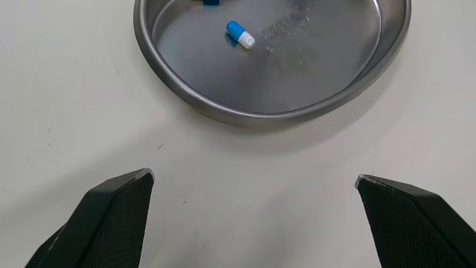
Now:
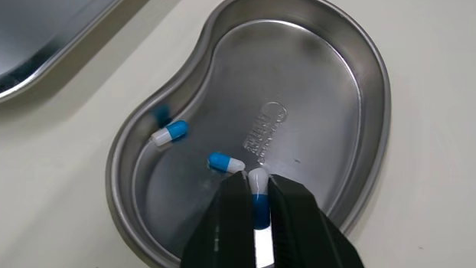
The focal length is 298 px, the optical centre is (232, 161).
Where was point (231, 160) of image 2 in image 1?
[245, 32]
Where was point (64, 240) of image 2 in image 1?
[89, 38]
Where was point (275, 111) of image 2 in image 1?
[299, 19]
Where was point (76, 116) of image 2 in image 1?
out of view
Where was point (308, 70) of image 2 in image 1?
[343, 2]
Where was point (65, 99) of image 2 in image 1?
out of view
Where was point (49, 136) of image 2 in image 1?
out of view
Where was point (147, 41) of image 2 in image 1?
out of view
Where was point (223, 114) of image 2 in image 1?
[254, 3]
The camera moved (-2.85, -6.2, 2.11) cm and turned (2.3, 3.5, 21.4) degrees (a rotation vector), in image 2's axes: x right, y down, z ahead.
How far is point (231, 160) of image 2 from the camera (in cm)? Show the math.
In image 1: (245, 32)
Lens distortion: small
Corrected for the turn = (245, 32) rotated by (-2.3, -3.5, -21.4) degrees = (182, 53)
Parallax in y = 53 − 160 = -107 px
Pixels from centre = 53 − 161 = -108 px
Depth = (focal length × move down − pixels from centre × move ahead) / parallax = (298 × (-6.2) − (-108) × 2.11) / (-107) = (-1847.6 − (-227.88)) / (-107) = -1619.72 / (-107) = 15.1 cm
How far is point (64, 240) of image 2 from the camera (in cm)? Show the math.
In image 1: (89, 38)
Lens distortion: small
Corrected for the turn = (89, 38) rotated by (-2.3, -3.5, -21.4) degrees = (34, 112)
Parallax in y = 112 − 240 = -128 px
Pixels from centre = 112 − 161 = -49 px
Depth = (focal length × move down − pixels from centre × move ahead) / parallax = (298 × (-6.2) − (-49) × 2.11) / (-128) = (-1847.6 − (-103.39)) / (-128) = -1744.21 / (-128) = 13.6 cm
